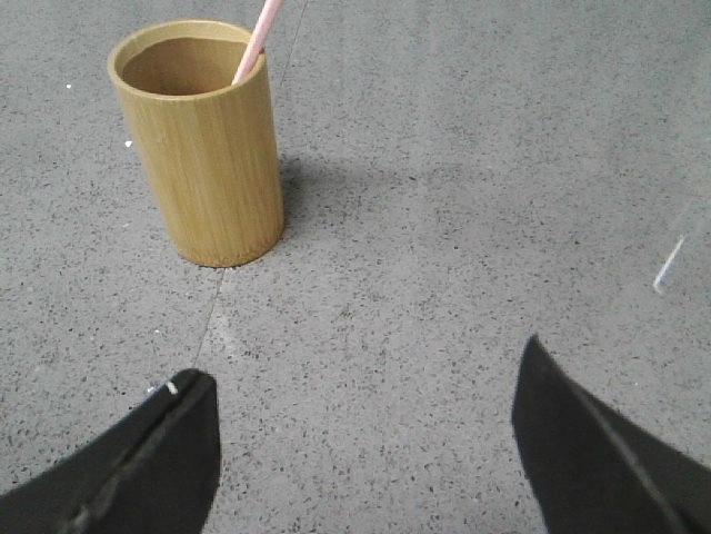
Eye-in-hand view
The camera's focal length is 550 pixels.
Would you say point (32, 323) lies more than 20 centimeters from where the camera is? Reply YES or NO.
YES

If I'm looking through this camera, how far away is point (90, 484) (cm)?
~7.3 centimeters

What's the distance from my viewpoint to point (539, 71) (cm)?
~52.1 centimeters

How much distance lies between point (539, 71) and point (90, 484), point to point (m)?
~0.536 meters

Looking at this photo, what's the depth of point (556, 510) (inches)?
~3.7 inches

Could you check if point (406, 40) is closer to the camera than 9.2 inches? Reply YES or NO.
NO

